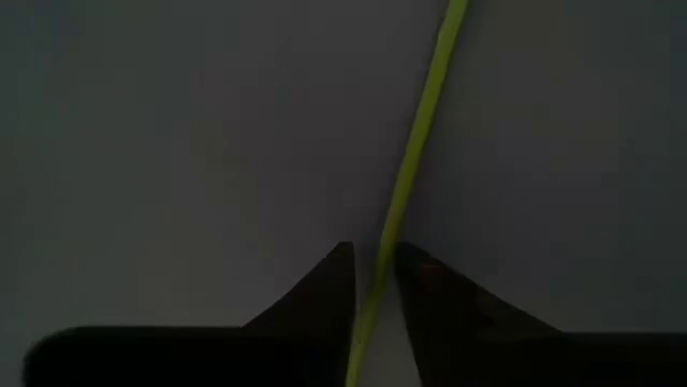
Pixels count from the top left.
Work out how far the thin green stem at x=413, y=171 is from the camera's viewpoint. Give it in inches. Just the number. Answer: 4
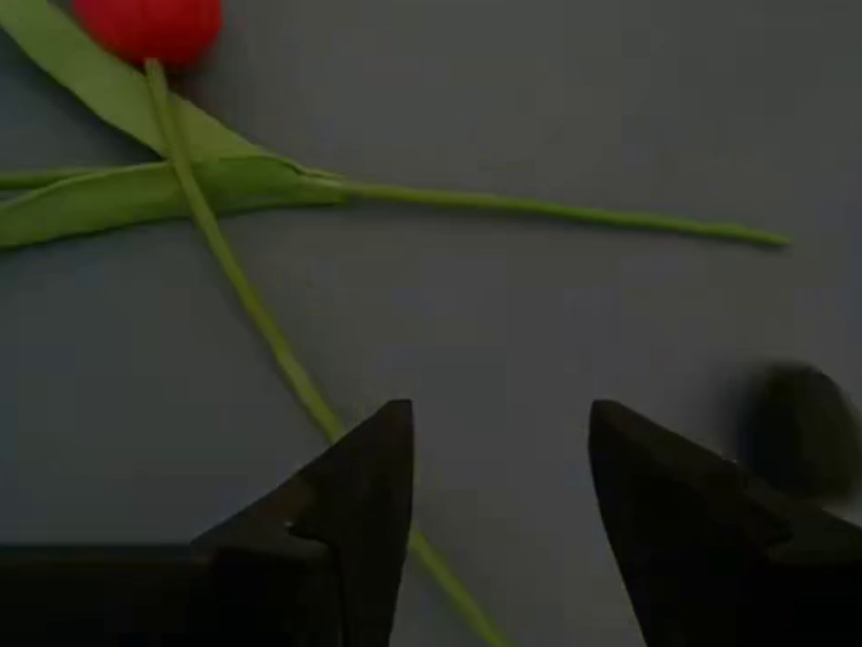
Work out how far the red tulip at x=149, y=27 is from the camera's viewpoint. Give it in inches. Just the number. Answer: 6
